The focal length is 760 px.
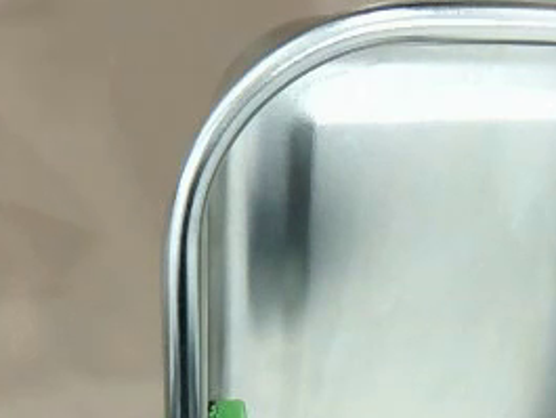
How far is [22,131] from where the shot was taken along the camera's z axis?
327 mm

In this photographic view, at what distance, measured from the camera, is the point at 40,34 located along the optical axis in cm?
31.8

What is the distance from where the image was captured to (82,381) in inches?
14.47

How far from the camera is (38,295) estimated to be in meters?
0.350

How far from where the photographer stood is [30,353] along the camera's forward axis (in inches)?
14.05

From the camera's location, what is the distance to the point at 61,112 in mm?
330

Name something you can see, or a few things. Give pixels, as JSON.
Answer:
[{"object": "empty pan", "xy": [489, 339]}]

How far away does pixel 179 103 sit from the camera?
34.1 centimetres

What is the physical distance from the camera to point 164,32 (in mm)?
330
